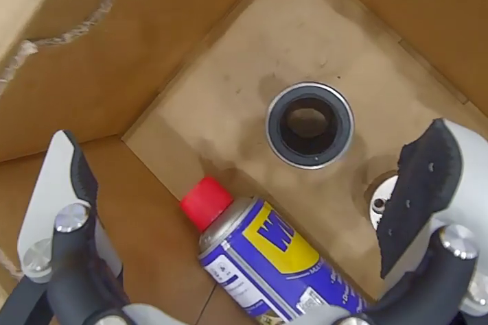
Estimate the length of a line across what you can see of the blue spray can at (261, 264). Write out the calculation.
Actual size ~ 6.1 cm
Endpoints: (230, 296), (295, 231)
Size in pixels = sqrt((295 - 230)**2 + (296 - 231)**2) = 92 px
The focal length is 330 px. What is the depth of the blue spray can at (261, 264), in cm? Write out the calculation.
Depth = focal length * actual size / size in pixels = 330 * 6.1 / 92 = 21.9 cm
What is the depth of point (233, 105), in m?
0.269
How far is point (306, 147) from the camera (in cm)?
20.0
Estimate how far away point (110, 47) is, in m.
0.175
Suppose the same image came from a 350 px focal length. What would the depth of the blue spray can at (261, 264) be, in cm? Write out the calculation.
Depth = focal length * actual size / size in pixels = 350 * 6.1 / 92 = 23.2 cm
